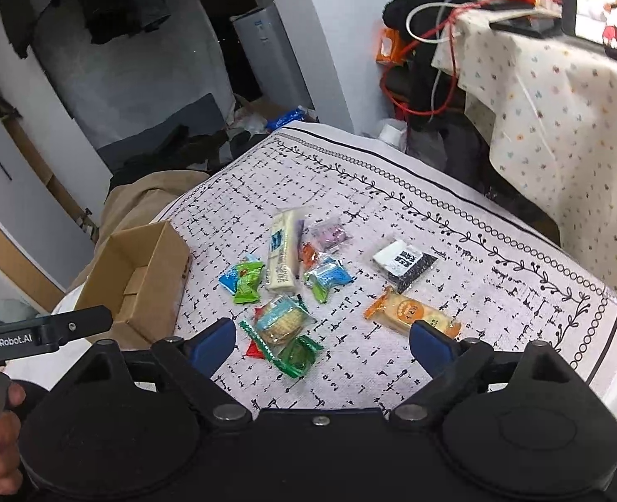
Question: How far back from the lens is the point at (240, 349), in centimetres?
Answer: 38.1 cm.

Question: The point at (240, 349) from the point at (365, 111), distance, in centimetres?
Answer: 95.2 cm.

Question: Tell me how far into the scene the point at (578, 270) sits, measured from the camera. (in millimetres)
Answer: 269 mm.

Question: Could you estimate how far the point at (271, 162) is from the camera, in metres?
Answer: 0.640 m.

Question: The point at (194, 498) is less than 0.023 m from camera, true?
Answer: No.

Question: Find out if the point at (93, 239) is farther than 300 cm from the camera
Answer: No.

